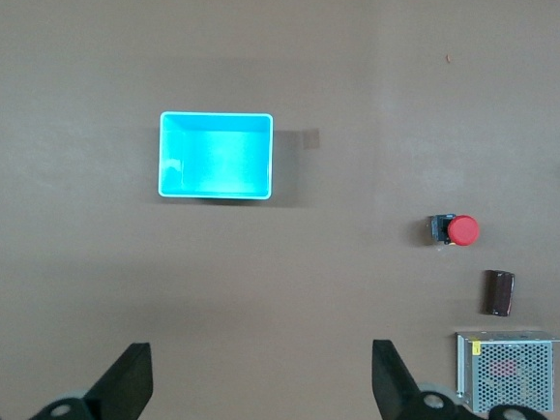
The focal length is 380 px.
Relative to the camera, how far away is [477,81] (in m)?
0.535

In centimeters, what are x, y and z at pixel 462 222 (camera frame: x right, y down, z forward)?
(23.1, 1.5, 46.8)

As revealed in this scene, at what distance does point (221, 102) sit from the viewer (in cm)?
54.8

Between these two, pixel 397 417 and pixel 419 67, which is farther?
pixel 419 67

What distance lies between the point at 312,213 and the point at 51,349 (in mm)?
443

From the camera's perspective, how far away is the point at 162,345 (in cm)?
56.1

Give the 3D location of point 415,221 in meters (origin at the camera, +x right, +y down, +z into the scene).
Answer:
(0.198, 0.016, 0.544)

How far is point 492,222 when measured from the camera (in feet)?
1.773

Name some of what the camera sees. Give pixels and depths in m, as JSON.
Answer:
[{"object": "red button", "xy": [455, 230], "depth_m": 0.468}, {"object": "cyan bin", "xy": [216, 116], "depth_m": 0.499}]

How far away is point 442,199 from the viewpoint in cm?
54.2

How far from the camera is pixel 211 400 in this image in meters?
0.561

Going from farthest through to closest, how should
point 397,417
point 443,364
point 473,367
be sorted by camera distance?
point 443,364 > point 473,367 > point 397,417

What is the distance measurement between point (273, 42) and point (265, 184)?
0.680 ft

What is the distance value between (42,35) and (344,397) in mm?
699

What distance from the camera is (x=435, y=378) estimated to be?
21.63 inches

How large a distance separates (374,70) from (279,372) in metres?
0.466

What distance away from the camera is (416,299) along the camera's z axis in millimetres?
547

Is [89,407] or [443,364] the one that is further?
[443,364]
